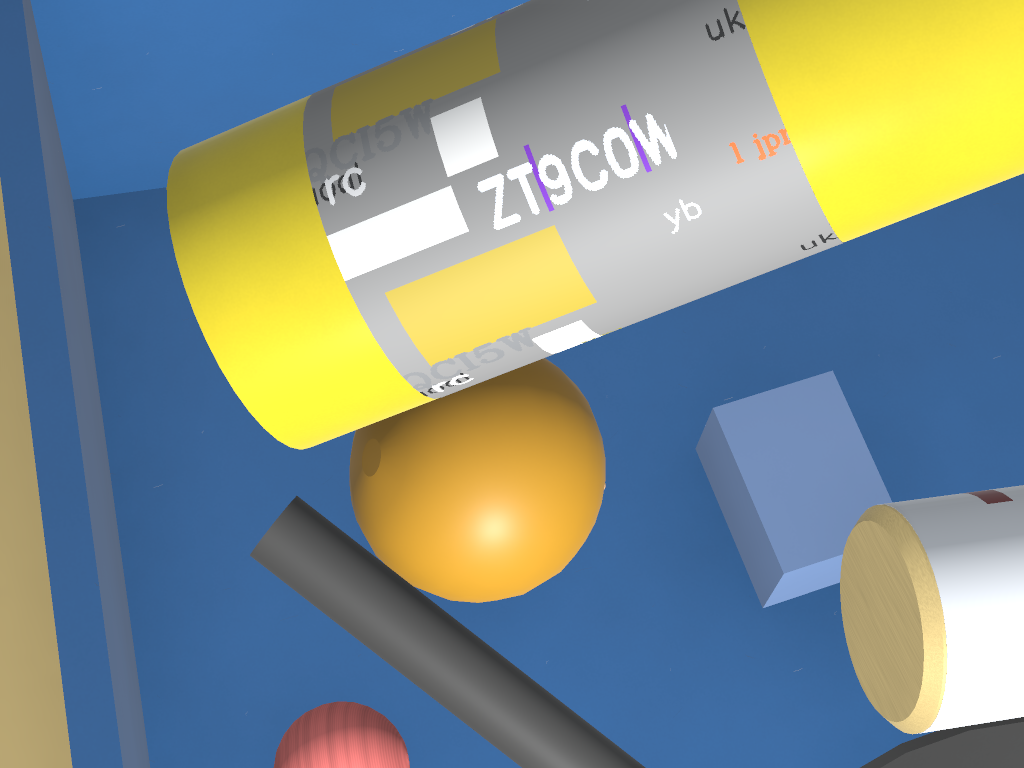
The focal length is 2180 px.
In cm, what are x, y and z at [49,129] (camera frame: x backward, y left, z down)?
(-61.9, 13.1, -7.2)

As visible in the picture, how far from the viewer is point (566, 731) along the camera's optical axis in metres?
0.61

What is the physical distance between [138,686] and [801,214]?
26.0 cm

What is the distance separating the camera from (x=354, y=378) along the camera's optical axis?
0.56m

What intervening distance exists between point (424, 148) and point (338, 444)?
0.609ft

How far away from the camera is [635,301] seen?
0.55 meters

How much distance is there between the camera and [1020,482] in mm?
718

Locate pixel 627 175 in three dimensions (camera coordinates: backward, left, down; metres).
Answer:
(-0.526, -0.028, -0.050)

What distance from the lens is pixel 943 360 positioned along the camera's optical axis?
733 mm

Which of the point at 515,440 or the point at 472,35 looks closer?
the point at 472,35

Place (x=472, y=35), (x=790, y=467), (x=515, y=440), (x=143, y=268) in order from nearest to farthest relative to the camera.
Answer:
(x=472, y=35) < (x=515, y=440) < (x=790, y=467) < (x=143, y=268)

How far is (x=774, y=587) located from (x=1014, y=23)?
22.8cm

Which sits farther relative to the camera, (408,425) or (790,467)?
(790,467)

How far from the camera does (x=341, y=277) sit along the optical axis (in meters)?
0.54

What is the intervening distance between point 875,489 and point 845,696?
66 mm

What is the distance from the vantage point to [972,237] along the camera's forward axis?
75.3 cm

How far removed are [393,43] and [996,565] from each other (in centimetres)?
24.4

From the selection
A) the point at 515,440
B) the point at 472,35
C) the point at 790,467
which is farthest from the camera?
the point at 790,467

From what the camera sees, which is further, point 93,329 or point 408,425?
point 93,329

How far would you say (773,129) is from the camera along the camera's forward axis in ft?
1.70

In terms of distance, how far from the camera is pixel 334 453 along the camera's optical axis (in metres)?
0.70

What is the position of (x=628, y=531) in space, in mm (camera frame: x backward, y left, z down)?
(-700, -37, 47)

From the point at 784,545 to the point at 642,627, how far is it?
5.5 cm
